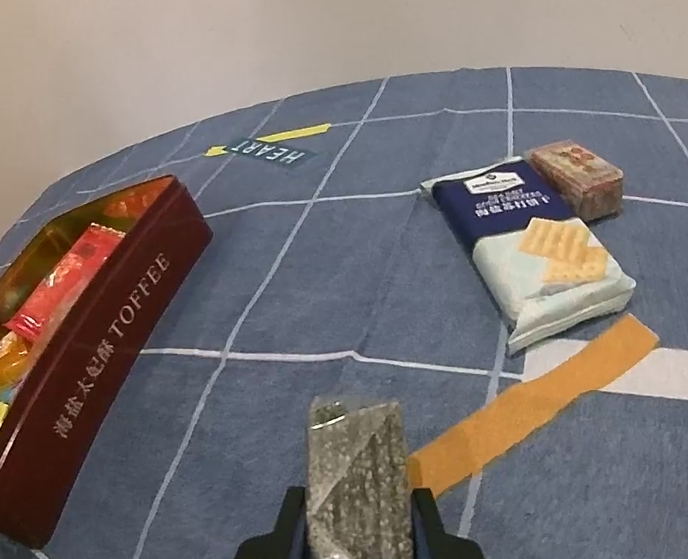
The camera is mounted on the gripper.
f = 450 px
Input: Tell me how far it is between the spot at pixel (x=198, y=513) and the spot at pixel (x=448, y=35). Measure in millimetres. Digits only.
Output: 450
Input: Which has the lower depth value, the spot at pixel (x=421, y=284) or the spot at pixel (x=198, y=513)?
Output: spot at pixel (x=198, y=513)
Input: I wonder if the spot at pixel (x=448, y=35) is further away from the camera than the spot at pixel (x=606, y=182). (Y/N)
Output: Y
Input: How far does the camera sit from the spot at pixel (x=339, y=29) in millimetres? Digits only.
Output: 433
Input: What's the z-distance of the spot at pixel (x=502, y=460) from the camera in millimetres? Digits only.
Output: 130
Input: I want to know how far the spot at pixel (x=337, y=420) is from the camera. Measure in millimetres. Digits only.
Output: 116
